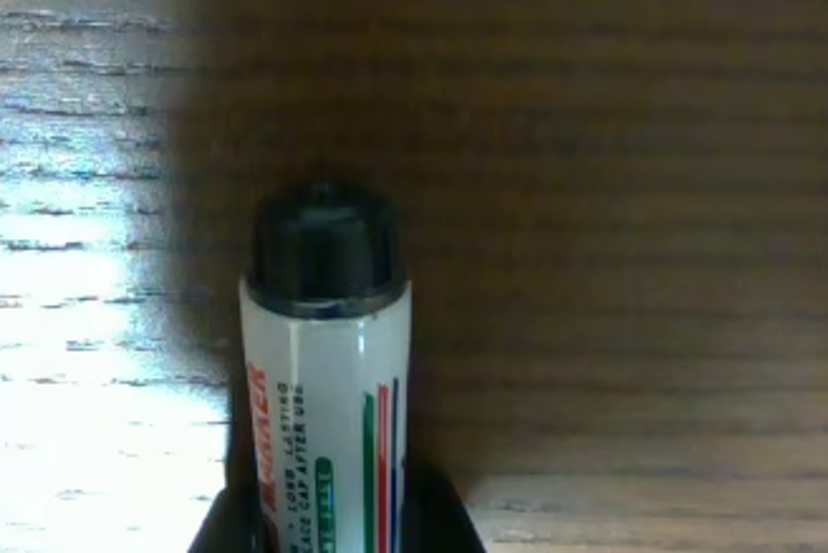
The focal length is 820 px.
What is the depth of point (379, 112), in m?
0.08
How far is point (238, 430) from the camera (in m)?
0.10
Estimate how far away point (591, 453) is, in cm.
9.5
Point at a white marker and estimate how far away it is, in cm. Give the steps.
Pixel: (324, 291)
Edge pixels: (256, 444), (405, 444)
Span in the image = 405 − 256 = 149 px
Real span ≈ 1.4 cm
Distance = focal length × real span ÷ span in the image = 820 × 1.4 ÷ 149 = 7.7 cm
